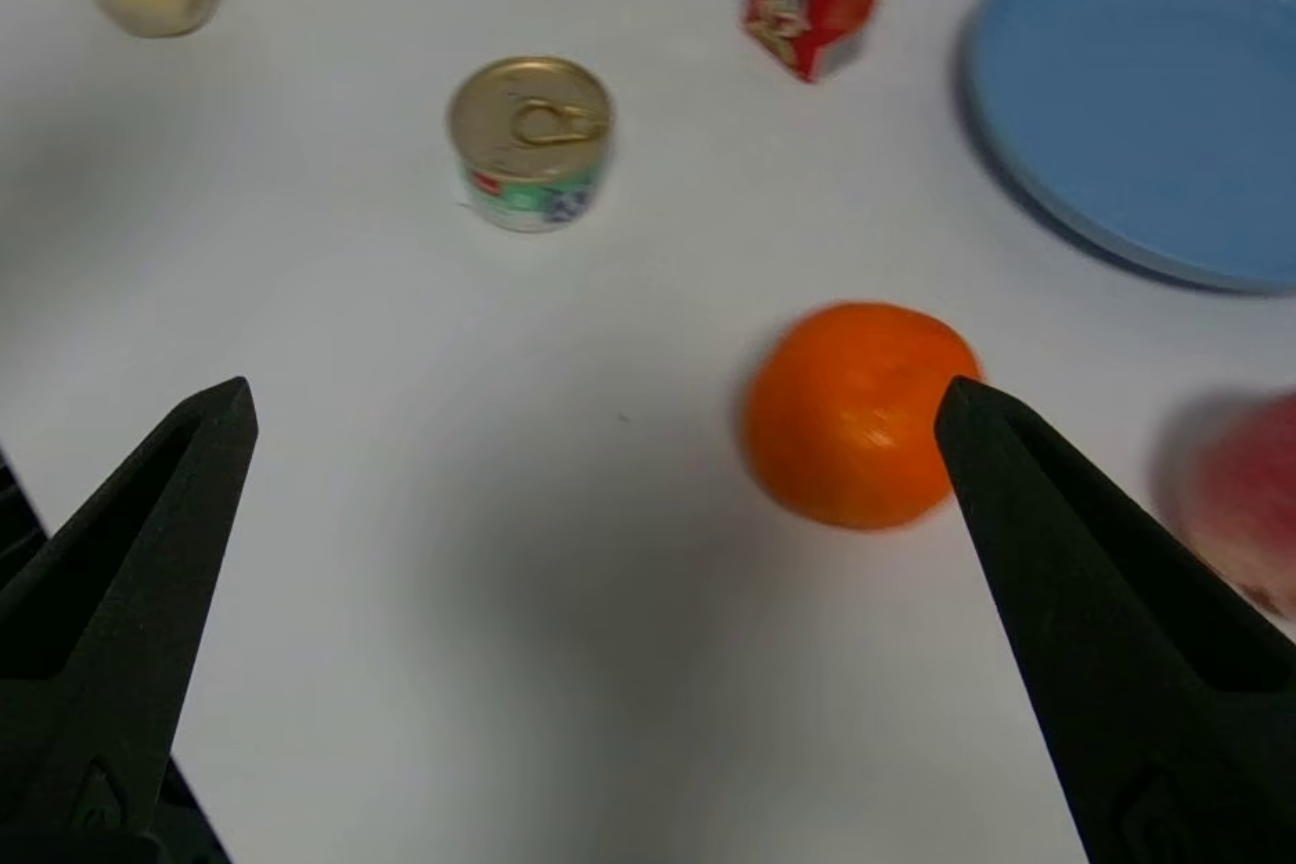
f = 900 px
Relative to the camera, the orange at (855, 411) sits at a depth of 26.3 centimeters.
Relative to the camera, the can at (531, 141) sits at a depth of 35.1 centimeters.
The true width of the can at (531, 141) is 6.2 centimeters.
